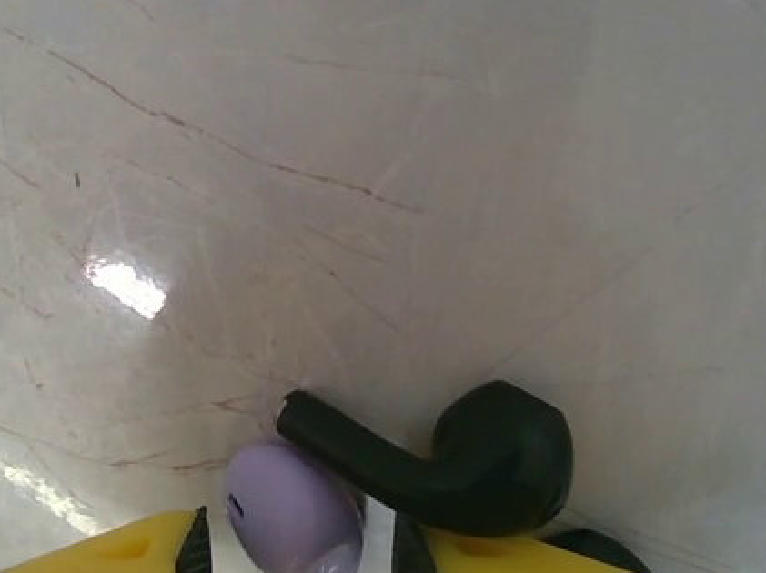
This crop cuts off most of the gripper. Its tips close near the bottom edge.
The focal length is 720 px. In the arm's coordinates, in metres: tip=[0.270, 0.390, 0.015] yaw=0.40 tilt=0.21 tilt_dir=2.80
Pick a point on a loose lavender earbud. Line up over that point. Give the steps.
Loose lavender earbud: pixel (290, 517)
Where the gripper would land: (301, 546)
Gap right in the picture ≈ 0.000 m
Gap up in the picture ≈ 0.008 m
Picture right, in the arm's axes = (cos(yaw), sin(yaw)) = (cos(0.40), sin(0.40)) = (0.921, 0.389)
Picture up, in the arm's axes = (-sin(yaw), cos(yaw)) = (-0.389, 0.921)
Move = gap right · picture right + gap up · picture up = 0.000 · (0.921, 0.389) + 0.008 · (-0.389, 0.921) = (-0.003, 0.007) m
Goal = tip + move = (0.270, 0.390) + (-0.003, 0.007) = (0.267, 0.397) m
Distance to move = √((-0.003)² + 0.007²) = 0.008 m
Already lined up (within 0.02 m)? 0.008 < 0.02, so yes
